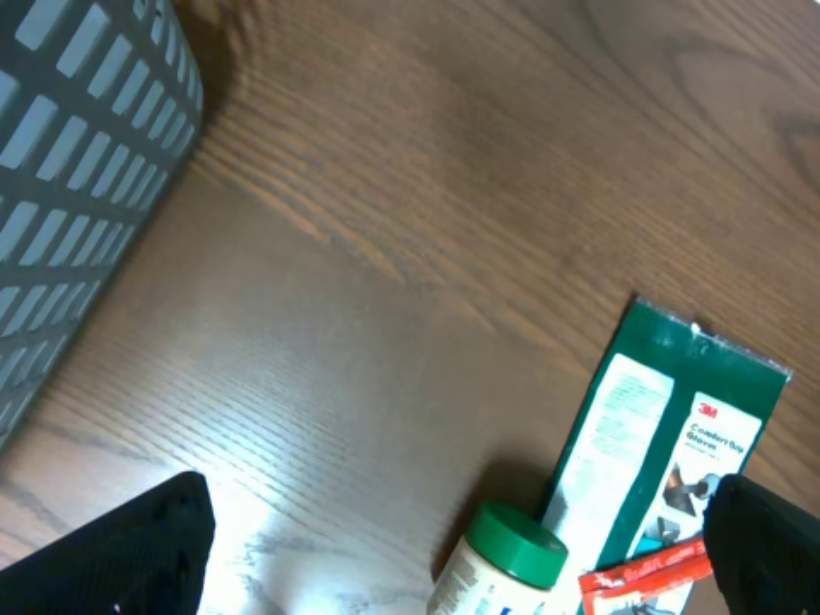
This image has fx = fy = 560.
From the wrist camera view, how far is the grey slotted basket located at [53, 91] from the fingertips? 19.6 centimeters
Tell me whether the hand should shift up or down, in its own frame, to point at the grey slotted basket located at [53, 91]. up
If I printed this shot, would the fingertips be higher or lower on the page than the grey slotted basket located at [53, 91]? lower
